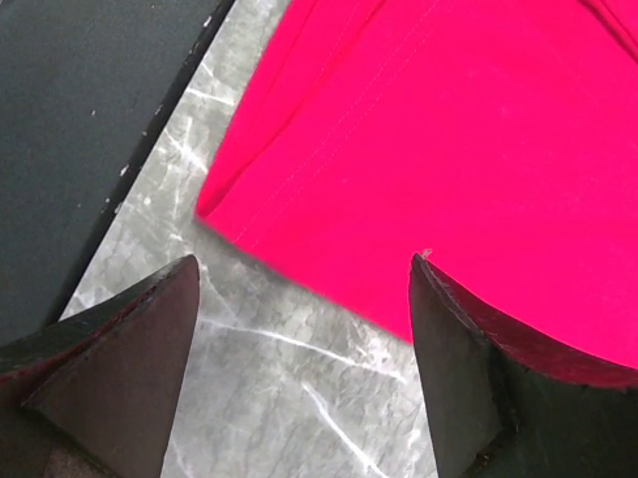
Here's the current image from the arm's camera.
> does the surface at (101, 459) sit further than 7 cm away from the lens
Yes
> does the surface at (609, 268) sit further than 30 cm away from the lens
No
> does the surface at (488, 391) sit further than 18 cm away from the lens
No
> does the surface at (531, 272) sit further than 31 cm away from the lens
No
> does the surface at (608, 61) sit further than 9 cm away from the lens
Yes
